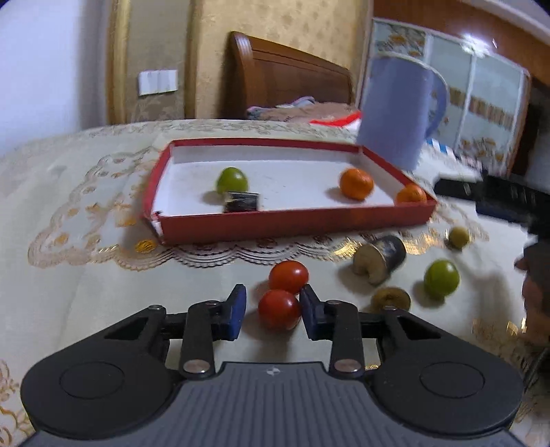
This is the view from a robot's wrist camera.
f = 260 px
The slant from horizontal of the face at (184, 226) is 81°.
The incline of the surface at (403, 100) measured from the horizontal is 84°.
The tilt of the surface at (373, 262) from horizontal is 89°.
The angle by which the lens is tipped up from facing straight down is 56°.
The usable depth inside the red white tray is 1.2 inches.
